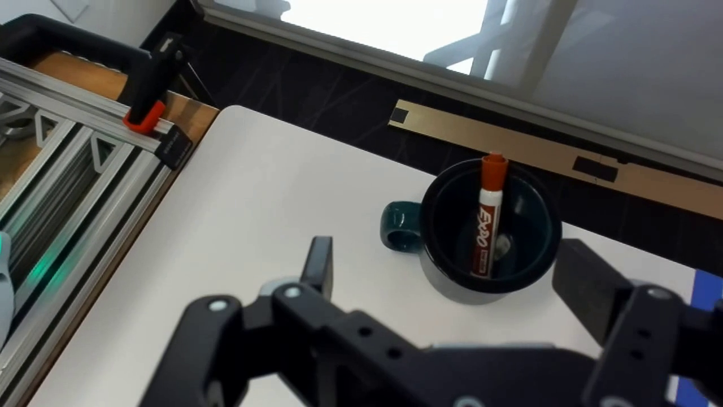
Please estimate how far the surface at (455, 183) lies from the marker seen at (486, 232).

Approximately 2 inches.

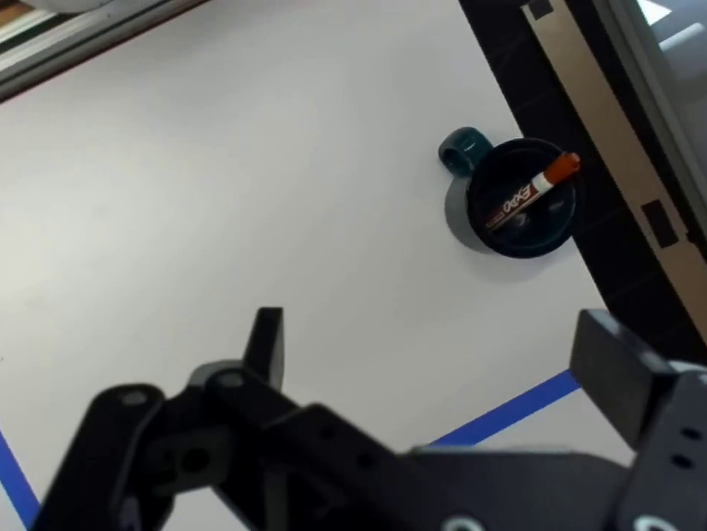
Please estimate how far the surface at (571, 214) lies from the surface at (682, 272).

Approximately 43 inches.

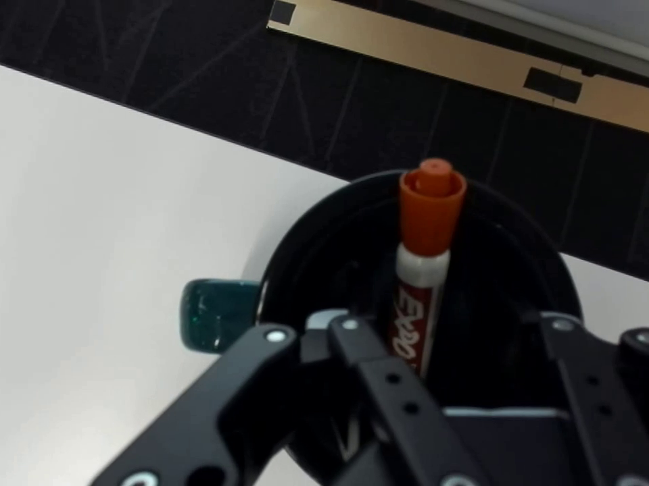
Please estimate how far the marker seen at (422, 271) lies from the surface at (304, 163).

Approximately 35 inches.

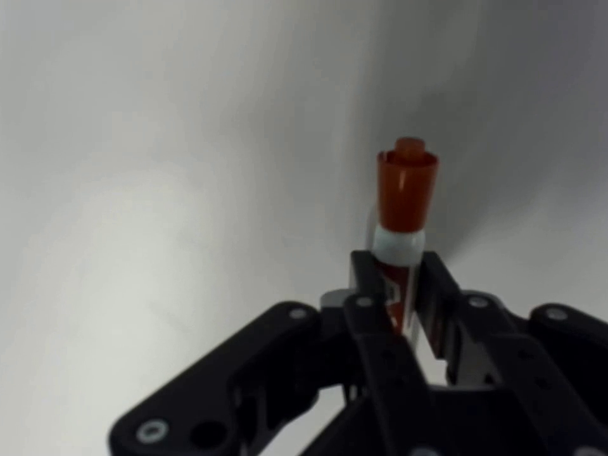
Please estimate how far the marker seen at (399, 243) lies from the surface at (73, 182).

Approximately 5 inches.

